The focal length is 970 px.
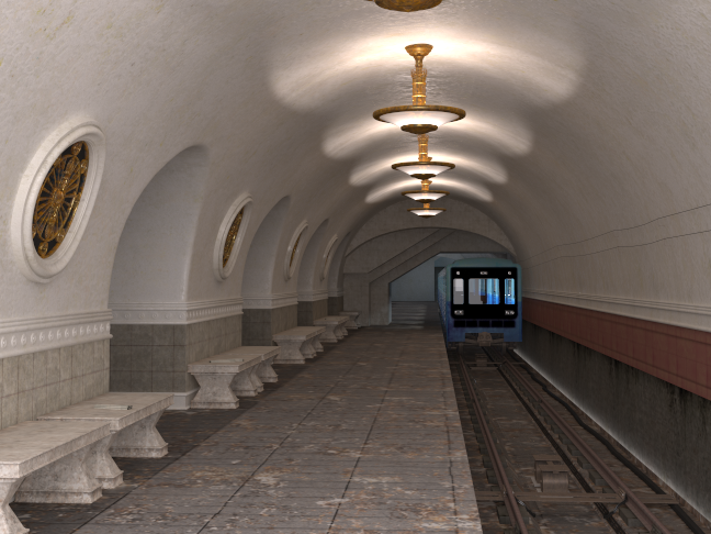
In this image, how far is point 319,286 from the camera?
81.2ft

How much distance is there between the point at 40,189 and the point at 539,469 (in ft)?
26.8

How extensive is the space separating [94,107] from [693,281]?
252 inches

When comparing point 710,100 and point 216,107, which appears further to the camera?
point 216,107

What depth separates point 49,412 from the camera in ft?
23.9

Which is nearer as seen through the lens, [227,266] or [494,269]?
[227,266]

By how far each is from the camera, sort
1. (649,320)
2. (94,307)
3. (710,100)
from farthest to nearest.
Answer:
(649,320) → (94,307) → (710,100)

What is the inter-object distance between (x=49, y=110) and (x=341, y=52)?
14.5 ft

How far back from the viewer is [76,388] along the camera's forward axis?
25.7 ft

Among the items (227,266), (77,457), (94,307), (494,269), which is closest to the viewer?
(77,457)

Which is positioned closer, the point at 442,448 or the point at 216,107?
the point at 442,448

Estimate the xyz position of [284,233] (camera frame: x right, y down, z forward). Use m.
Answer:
(-1.26, -0.60, 17.37)

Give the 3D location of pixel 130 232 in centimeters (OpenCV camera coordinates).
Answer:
(-261, -40, 1125)

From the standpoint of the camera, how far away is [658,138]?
30.9ft

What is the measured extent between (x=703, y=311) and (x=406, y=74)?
450 cm

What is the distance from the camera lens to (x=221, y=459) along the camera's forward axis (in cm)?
815

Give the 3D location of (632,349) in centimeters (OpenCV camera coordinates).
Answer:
(381, 113, 1346)

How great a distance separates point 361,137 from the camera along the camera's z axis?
1579cm

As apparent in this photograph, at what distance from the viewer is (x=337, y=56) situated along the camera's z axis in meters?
10.2

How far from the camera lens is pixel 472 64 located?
11101 mm

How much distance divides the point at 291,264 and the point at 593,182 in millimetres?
7516

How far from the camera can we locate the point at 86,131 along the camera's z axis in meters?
6.76

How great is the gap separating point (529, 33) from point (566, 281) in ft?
36.6
